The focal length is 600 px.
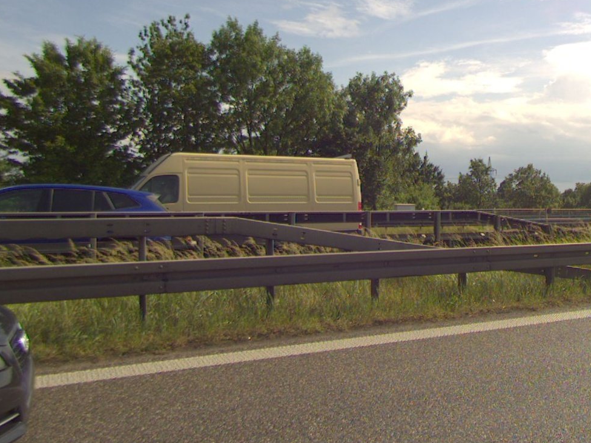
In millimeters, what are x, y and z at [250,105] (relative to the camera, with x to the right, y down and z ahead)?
(-2043, -5309, 28712)

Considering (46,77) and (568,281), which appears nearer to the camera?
(568,281)

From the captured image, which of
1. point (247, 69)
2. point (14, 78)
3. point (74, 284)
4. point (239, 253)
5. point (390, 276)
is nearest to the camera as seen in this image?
point (74, 284)

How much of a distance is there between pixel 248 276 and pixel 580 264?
5.04 m

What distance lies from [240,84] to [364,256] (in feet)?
74.8

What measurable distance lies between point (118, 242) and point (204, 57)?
25176mm

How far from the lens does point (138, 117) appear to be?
2890 cm

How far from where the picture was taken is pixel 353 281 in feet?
26.4

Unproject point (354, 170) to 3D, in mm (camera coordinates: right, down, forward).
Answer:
(1618, -1314, 16157)

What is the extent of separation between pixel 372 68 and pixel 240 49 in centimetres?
1051

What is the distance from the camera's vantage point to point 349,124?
106 ft

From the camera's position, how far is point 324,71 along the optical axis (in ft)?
98.6

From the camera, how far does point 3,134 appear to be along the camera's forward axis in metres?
29.7

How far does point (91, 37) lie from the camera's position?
3007cm

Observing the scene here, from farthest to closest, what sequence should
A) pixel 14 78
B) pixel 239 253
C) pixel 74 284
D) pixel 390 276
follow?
pixel 14 78
pixel 390 276
pixel 239 253
pixel 74 284

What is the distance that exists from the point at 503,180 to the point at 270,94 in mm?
52733

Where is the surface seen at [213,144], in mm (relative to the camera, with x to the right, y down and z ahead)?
(-3898, -3657, 30273)

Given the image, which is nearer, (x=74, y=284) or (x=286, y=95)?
(x=74, y=284)

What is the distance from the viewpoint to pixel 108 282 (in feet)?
19.4

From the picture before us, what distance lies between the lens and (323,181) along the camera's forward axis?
15785 millimetres

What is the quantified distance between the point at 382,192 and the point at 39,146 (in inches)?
785

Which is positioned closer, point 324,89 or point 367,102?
point 324,89

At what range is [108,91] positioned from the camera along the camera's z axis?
28826 millimetres
